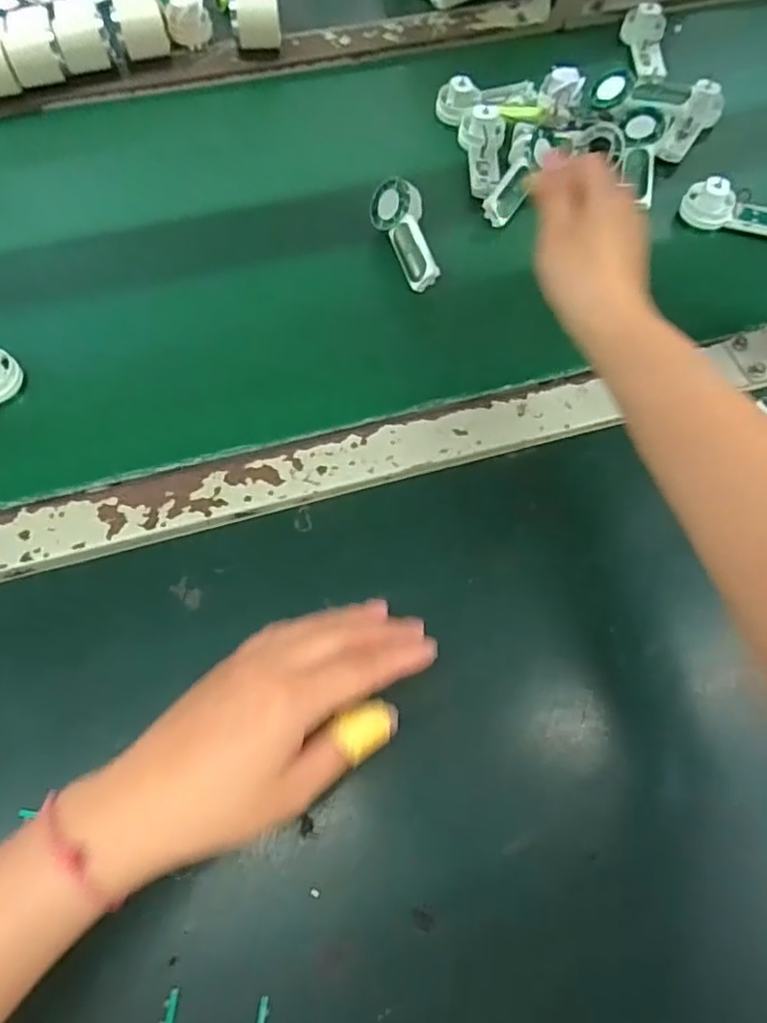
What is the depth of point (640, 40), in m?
0.580
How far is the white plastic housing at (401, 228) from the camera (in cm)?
47.4
